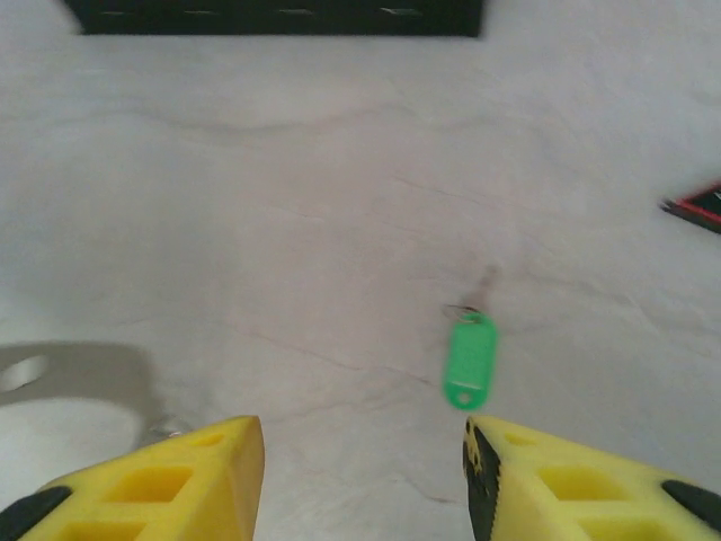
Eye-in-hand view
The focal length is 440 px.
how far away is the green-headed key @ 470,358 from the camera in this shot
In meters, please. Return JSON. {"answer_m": 0.220}
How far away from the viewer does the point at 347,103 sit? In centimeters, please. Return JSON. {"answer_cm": 31.3}
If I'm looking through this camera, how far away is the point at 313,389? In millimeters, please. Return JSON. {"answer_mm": 231}
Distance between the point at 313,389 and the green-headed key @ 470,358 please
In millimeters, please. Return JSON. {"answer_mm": 82}
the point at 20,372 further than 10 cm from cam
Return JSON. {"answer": true}
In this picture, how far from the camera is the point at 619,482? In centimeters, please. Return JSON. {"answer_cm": 6.4}
